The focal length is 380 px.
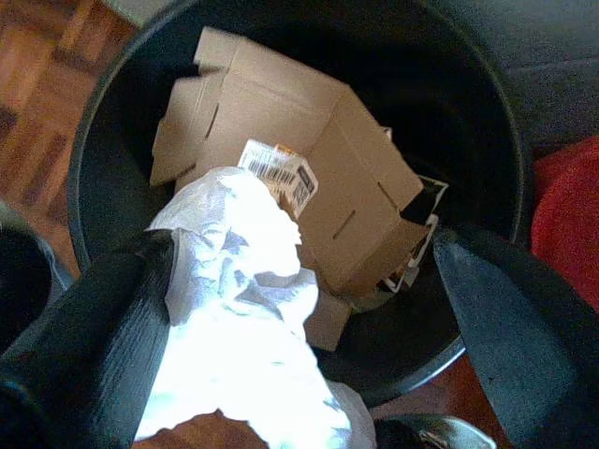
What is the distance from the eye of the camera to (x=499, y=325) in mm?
76

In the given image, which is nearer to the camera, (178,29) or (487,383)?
(487,383)

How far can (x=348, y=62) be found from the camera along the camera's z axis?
12.28 inches

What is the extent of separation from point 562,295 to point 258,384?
3.14 inches

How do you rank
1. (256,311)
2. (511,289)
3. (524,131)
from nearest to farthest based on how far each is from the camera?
(511,289), (256,311), (524,131)

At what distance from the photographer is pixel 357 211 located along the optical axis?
318 millimetres

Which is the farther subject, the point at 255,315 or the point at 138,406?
the point at 255,315

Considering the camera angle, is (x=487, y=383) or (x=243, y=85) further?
(x=243, y=85)

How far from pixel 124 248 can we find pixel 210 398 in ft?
0.173

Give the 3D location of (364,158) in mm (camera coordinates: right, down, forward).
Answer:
(53, -51, 312)

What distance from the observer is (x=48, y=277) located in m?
0.272

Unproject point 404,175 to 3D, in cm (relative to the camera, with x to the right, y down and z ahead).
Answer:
(7.7, -3.4, 27.9)

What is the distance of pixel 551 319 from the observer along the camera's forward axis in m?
0.063

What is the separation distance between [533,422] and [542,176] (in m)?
0.187

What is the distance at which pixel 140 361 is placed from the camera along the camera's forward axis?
2.93 inches

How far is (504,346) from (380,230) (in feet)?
0.743

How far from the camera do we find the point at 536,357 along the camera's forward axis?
0.066m

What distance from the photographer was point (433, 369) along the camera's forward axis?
227 millimetres

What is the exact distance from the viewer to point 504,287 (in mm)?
72

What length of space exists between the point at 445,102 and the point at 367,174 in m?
0.079

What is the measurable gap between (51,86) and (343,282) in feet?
2.014

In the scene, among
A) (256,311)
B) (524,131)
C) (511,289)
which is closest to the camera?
(511,289)

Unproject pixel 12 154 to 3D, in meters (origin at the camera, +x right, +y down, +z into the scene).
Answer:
(-0.490, -0.113, 0.639)
